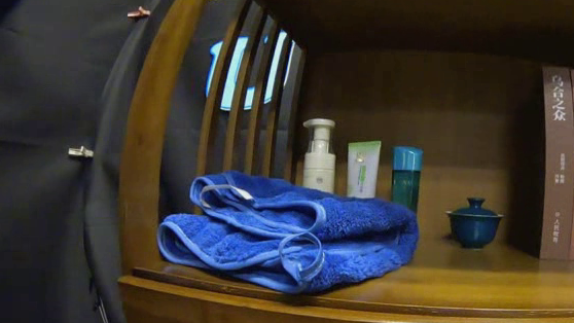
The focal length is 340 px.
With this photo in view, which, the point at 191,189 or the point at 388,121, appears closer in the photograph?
the point at 191,189

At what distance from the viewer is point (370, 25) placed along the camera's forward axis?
1.580 feet

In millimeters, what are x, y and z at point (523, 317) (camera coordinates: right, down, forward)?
(122, 93, 127)

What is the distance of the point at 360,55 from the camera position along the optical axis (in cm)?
57.2

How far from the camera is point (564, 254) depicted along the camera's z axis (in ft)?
0.853

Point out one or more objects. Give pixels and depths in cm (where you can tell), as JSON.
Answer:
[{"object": "teal bottle", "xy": [406, 175], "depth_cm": 41.0}, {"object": "blue lidded cup", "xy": [475, 223], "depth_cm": 34.8}, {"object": "small tube", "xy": [364, 170], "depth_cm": 43.7}, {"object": "folded blue towel", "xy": [289, 239]}, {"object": "white pump bottle", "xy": [318, 158], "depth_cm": 45.4}, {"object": "wooden countertop", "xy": [531, 284], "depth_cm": 17.6}]

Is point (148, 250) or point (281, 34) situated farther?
point (281, 34)

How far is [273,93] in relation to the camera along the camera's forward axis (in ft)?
1.604

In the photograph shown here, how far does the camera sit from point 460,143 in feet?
1.564

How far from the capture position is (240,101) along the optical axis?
1.317 feet

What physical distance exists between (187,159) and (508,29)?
914mm

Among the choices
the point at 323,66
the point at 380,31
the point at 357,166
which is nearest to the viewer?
the point at 357,166

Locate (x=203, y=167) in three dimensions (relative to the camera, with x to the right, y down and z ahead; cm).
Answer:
(-8.8, 0.2, 34.5)

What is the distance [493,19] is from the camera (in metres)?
0.381

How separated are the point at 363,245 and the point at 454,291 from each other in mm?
80

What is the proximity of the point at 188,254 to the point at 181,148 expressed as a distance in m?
0.852

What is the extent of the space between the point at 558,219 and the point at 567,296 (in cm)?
18.2

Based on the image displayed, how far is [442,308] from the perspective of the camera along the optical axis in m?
0.147
